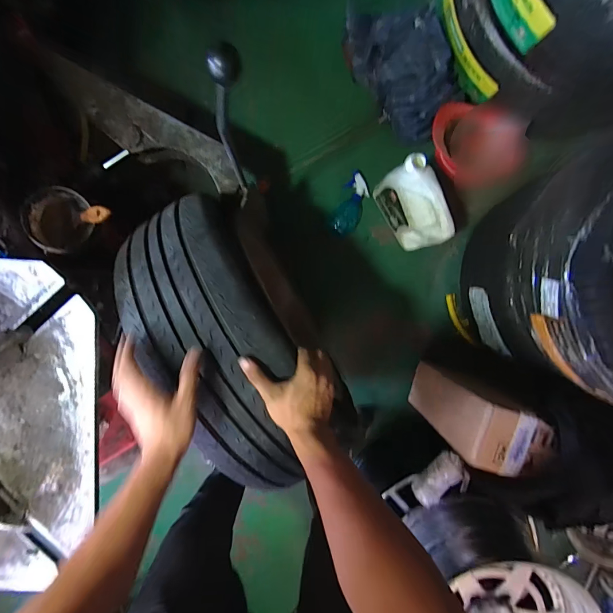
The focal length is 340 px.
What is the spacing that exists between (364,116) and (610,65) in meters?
0.573

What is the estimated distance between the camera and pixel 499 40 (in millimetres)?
789

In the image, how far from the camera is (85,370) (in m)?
0.520

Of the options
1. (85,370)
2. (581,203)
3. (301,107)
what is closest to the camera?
(85,370)

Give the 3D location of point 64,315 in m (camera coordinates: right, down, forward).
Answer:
(-0.362, 0.013, 0.510)

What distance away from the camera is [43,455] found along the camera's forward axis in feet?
1.737

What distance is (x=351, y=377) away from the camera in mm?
1148

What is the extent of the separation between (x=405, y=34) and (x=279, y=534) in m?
1.571

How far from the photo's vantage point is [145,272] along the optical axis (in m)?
0.537

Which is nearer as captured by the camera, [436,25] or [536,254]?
[536,254]

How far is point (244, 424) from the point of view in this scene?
512 mm

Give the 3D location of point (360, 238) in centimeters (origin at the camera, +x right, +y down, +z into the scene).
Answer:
(17.3, -21.7, 109.1)

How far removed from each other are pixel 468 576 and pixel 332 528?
2.125ft

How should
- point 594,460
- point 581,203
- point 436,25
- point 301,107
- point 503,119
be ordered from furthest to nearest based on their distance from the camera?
point 301,107, point 503,119, point 436,25, point 594,460, point 581,203

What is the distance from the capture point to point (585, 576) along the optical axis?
1156 millimetres

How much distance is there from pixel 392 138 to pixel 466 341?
26.23 inches

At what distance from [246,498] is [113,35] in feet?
5.170

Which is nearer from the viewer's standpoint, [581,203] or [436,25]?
[581,203]

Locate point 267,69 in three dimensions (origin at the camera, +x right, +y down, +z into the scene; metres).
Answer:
(-0.118, -0.727, 1.043)

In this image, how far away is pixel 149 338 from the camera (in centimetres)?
50.3

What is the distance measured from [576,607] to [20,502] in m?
1.125

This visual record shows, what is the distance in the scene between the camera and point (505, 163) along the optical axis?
3.097 ft
